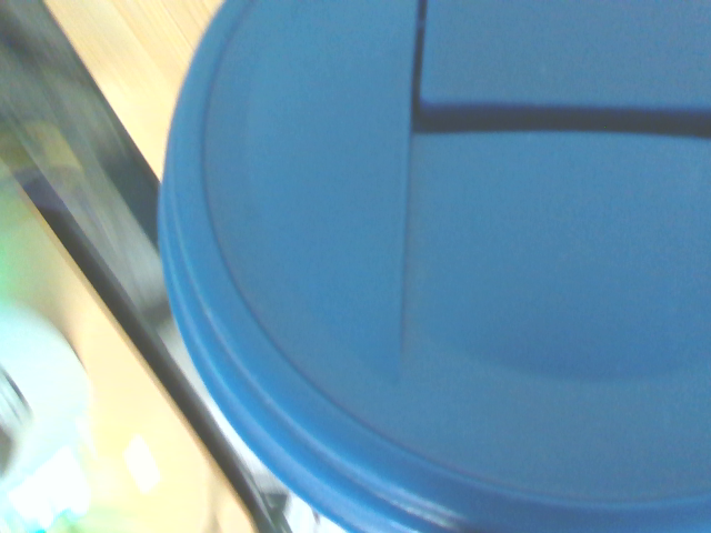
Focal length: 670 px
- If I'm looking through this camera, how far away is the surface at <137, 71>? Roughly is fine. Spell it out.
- Seventeen inches
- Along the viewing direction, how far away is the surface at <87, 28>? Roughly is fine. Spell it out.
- Seventeen inches
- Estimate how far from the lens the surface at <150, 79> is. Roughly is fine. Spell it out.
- Seventeen inches
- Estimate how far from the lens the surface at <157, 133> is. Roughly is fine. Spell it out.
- Seventeen inches
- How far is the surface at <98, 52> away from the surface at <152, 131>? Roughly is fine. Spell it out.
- Two inches
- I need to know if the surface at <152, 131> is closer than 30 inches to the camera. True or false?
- True
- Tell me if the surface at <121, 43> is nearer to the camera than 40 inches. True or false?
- True
